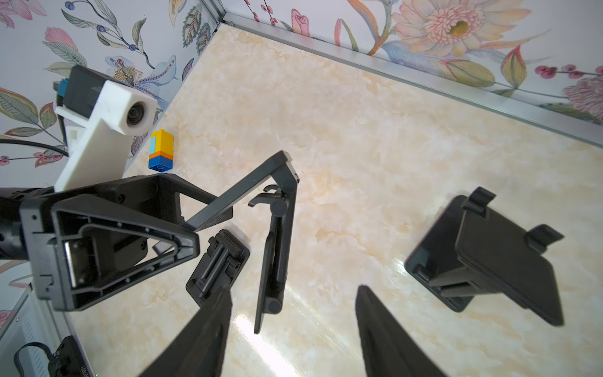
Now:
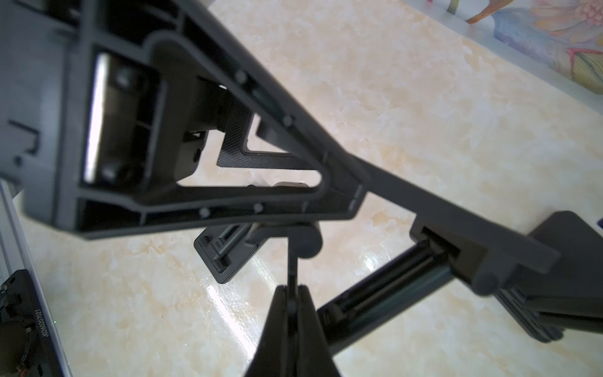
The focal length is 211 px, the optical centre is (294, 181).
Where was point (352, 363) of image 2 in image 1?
[317, 361]
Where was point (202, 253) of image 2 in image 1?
[191, 293]
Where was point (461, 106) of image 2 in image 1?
[369, 127]
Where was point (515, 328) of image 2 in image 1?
[438, 304]
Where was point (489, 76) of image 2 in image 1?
[387, 97]
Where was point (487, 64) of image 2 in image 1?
[385, 87]
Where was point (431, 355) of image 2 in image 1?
hidden
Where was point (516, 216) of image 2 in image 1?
[424, 209]
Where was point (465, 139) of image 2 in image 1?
[376, 153]
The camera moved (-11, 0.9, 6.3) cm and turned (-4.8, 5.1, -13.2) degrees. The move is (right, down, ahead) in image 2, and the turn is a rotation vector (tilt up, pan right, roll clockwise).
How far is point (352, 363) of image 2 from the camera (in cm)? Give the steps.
Same point in image 1: (317, 361)
Lens distortion: small, but non-square pixels can throw off triangulation
Depth ≈ 23.2 cm
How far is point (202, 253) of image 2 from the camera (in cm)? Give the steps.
Same point in image 1: (191, 293)
Lens distortion: small, but non-square pixels can throw off triangulation
Depth ≈ 27.4 cm
